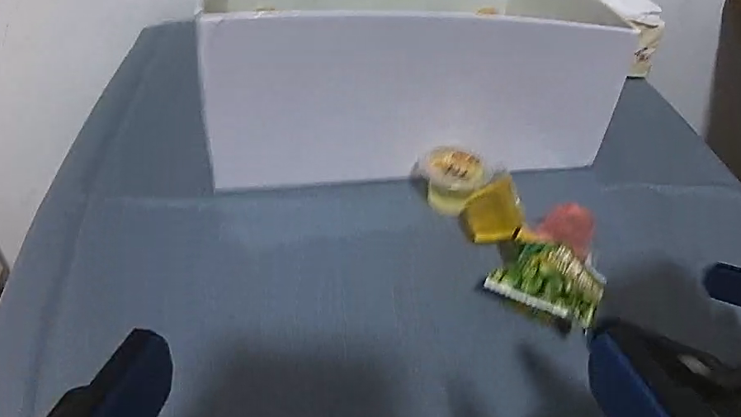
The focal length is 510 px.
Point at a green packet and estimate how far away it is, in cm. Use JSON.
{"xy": [547, 278], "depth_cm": 25.1}
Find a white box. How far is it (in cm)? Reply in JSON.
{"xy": [341, 62], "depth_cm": 27.4}
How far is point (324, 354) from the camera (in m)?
0.237
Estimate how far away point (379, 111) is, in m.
0.301
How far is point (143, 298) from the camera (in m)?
0.245
